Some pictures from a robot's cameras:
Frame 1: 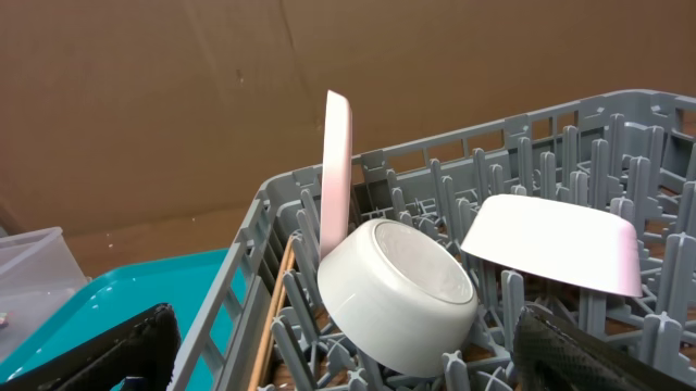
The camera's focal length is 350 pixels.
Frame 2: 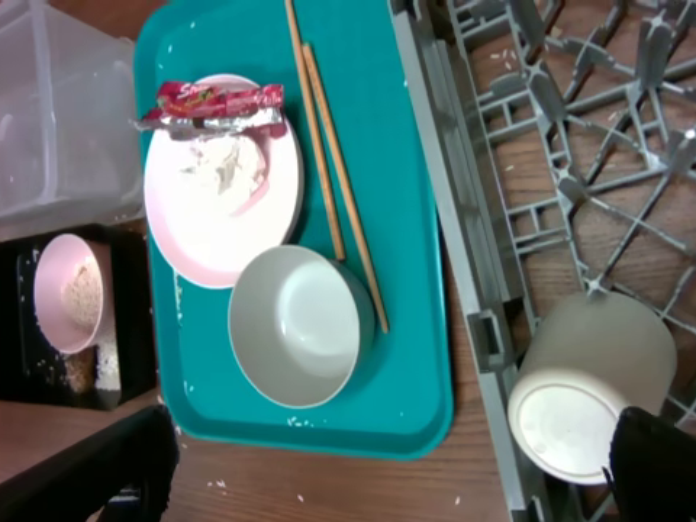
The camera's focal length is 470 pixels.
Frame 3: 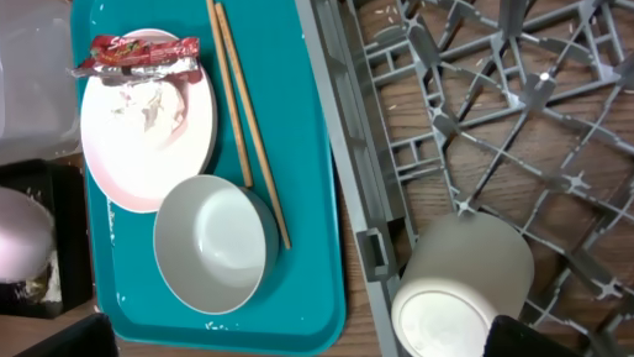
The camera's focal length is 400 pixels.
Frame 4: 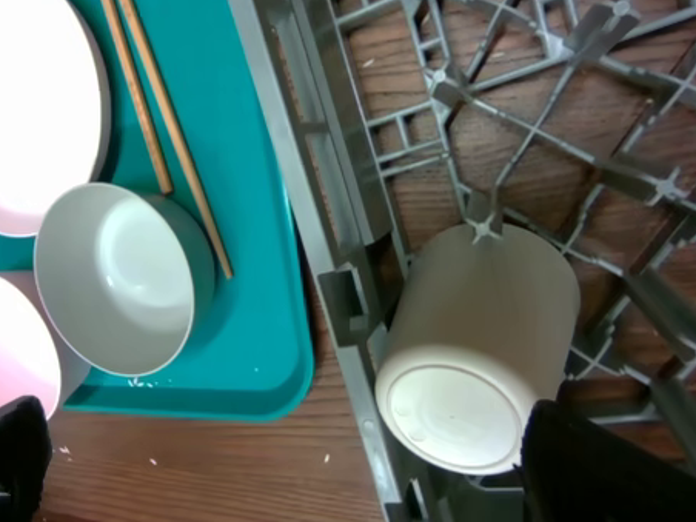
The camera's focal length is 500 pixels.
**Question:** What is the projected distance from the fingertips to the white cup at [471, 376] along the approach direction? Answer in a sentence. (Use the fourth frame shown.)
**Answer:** The approach-axis offset between the TCP and the white cup at [471, 376] is 2.2in.

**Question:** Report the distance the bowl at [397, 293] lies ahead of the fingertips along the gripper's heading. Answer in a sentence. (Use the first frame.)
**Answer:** Along where the gripper points, the separation between its tips and the bowl at [397, 293] is 3.9in.

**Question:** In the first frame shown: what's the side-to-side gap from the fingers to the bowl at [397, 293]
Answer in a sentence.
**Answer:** The lateral move that lines the hand up with the bowl at [397, 293] is 1.2in to the right.

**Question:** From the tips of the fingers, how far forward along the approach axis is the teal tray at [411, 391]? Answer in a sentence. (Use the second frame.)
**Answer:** Measured along the approach axis, the fingertips are short of the teal tray at [411, 391] by 8.2in.

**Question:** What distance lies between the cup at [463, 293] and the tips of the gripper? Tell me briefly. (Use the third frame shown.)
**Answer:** The cup at [463, 293] lies roughly 5.0in from the fingertips.

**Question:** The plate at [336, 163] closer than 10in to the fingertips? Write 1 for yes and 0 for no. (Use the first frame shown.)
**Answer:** 1

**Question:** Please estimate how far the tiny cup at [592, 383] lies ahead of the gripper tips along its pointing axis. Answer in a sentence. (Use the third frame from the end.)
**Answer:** The axial distance from the jaws to the tiny cup at [592, 383] is 3.3in.

